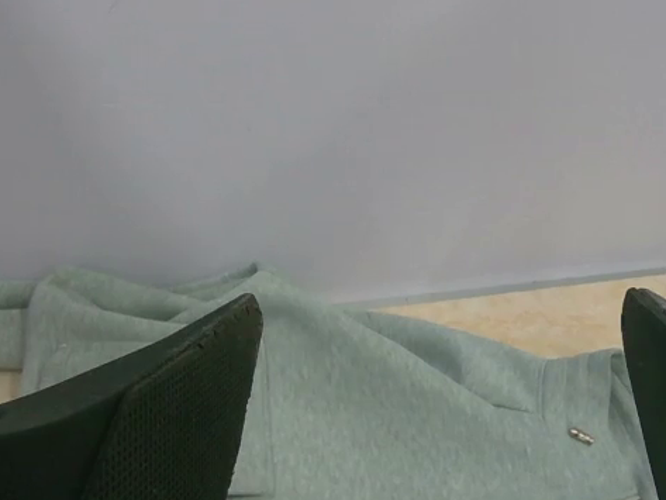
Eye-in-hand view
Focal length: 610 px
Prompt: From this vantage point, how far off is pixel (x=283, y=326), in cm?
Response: approx. 61.3 cm

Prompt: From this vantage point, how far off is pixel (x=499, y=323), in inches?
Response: approx. 28.5 in

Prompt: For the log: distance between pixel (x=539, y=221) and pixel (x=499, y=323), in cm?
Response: approx. 14.8 cm

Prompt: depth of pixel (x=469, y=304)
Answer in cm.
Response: approx. 74.8 cm

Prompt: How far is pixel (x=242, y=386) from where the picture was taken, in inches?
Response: approx. 5.6 in

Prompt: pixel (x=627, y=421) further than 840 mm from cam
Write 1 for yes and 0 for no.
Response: 0

